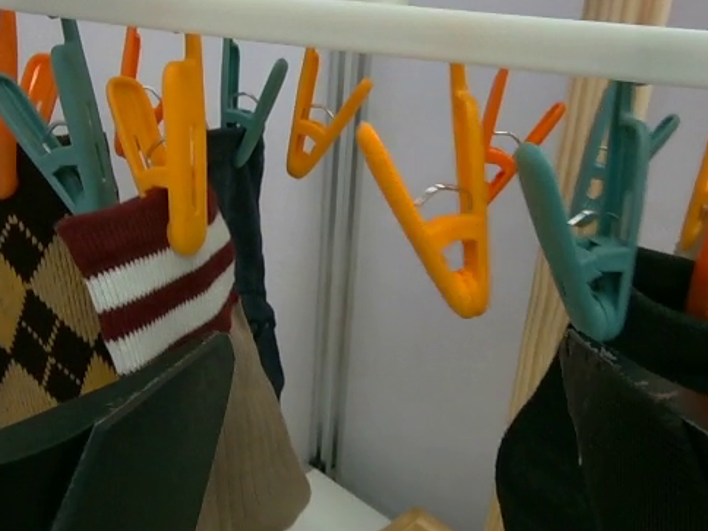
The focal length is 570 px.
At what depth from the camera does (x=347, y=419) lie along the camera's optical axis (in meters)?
0.71

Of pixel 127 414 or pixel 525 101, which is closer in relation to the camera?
pixel 127 414

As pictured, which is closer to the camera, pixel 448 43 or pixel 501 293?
pixel 448 43

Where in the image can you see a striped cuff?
[151, 287]

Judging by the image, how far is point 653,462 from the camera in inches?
3.63

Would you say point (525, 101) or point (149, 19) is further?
point (525, 101)

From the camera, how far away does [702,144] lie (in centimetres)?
39.9

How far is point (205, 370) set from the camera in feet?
0.43

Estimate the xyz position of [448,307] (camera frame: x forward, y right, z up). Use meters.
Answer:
(0.576, 0.096, -0.043)

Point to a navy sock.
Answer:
(250,212)

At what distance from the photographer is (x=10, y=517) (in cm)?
6.8

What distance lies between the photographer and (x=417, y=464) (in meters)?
0.64

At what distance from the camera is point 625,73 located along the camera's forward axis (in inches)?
5.02

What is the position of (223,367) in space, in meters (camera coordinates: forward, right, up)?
(0.145, -0.033, -0.026)

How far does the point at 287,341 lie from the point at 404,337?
0.452 feet

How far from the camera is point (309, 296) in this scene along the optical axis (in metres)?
0.67

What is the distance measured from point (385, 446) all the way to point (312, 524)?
0.12 m

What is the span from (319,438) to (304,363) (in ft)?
0.36

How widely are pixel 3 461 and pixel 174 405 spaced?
46 millimetres
